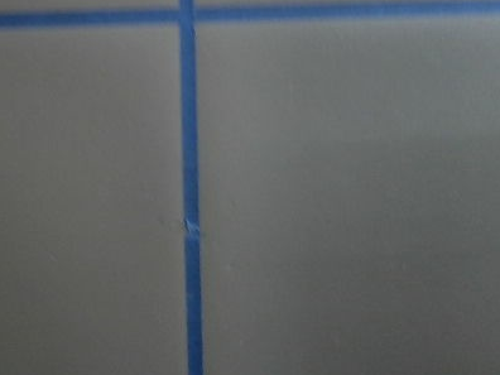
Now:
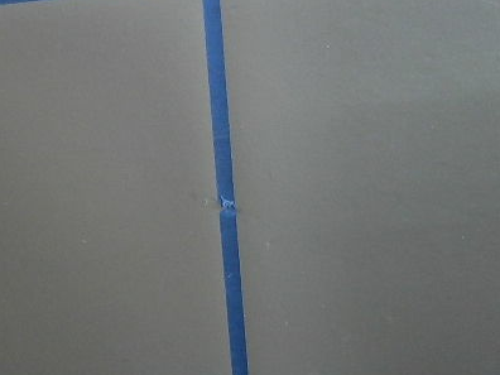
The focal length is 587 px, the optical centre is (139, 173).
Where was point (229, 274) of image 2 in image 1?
[190, 296]
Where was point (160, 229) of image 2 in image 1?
[129, 250]
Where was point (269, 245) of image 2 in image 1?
[229, 270]
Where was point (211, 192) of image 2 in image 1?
[178, 216]
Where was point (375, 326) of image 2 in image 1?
[322, 349]
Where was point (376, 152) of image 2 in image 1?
[329, 187]
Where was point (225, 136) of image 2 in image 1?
[193, 166]
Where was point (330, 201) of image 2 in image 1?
[286, 231]
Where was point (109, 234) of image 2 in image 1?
[79, 253]
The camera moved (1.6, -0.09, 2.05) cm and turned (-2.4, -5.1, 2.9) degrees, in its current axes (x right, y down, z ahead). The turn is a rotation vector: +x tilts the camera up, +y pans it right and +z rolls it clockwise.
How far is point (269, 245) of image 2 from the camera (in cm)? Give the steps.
Same point in image 1: (229, 270)
Lens distortion: small
Without the rotation = (229, 270) rotated by (2.4, 5.1, -2.9) degrees = (287, 240)
Disparity in x = 287 - 269 = 18 px
Pixels from centre = 287 - 139 = 148 px
Depth = (focal length × move right - pixels from centre × move ahead) / disparity = (587 × 1.6 - 148 × 2.05) / 18 = (939.2 - 303.4) / 18 = 635.8 / 18 = 35.3 cm
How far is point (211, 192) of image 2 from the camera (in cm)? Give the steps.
Same point in image 1: (178, 216)
Lens distortion: small
Without the rotation = (178, 216) rotated by (2.4, 5.1, -2.9) degrees = (232, 188)
Disparity in x = 232 - 211 = 21 px
Pixels from centre = 232 - 139 = 93 px
Depth = (focal length × move right - pixels from centre × move ahead) / disparity = (587 × 1.6 - 93 × 2.05) / 21 = (939.2 - 190.65) / 21 = 748.55 / 21 = 35.6 cm
